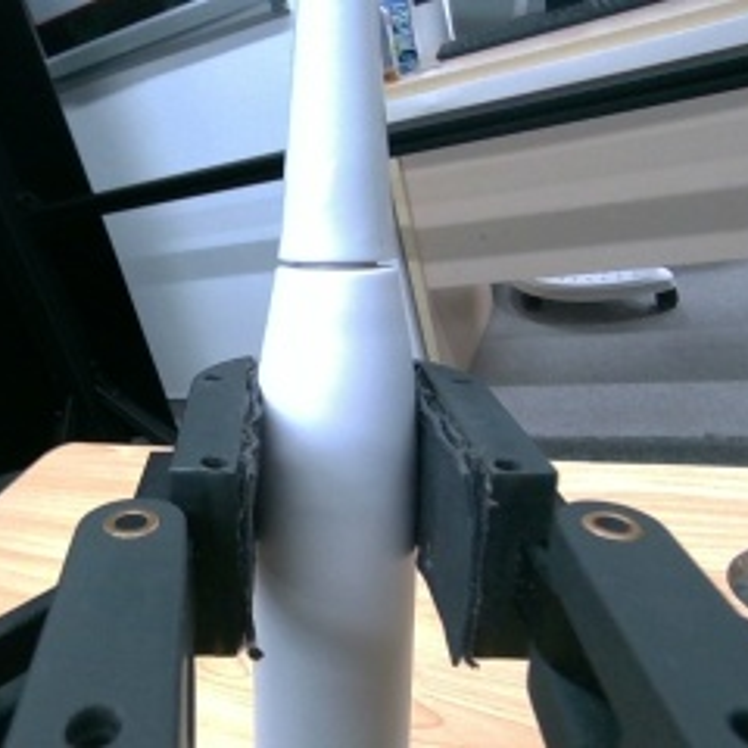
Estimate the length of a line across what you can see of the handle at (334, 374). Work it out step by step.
Actual size ≈ 2.1 cm
Edge pixels: (260, 374), (412, 374)
Size in the image = 412 − 260 = 152 px
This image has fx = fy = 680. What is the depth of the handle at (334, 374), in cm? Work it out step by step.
Depth = focal length × actual size ÷ size in the image = 680 × 2.1 ÷ 152 = 9.4 cm
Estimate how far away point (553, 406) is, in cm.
139.0
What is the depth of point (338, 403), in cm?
8.9
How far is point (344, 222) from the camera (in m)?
0.089
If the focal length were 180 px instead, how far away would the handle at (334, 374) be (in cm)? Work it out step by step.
Depth = focal length × actual size ÷ size in the image = 180 × 2.1 ÷ 152 = 2.5 cm
